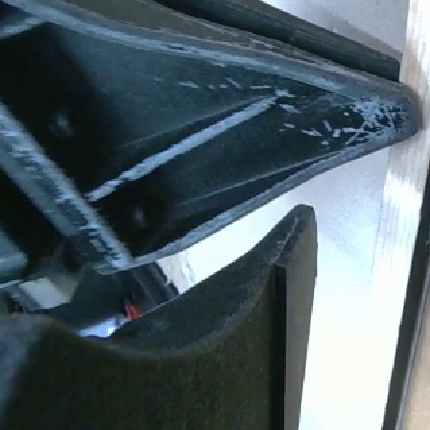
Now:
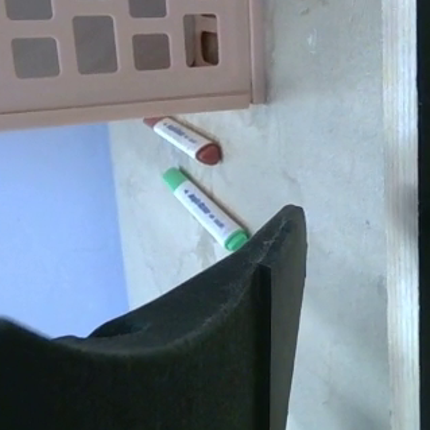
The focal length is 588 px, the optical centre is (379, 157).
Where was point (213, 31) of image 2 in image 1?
out of view
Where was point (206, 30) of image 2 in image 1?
out of view
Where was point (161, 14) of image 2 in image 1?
out of view
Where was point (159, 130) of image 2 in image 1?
out of view
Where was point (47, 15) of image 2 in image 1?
out of view
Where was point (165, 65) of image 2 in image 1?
out of view
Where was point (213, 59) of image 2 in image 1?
out of view
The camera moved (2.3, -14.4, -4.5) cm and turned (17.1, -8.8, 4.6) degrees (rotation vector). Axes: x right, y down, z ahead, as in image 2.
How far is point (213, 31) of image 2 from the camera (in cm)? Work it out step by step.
In image 1: out of view, so can't triangulate
Estimated depth ≈ 24.4 cm
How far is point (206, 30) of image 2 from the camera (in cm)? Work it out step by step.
In image 1: out of view, so can't triangulate
Estimated depth ≈ 24.2 cm
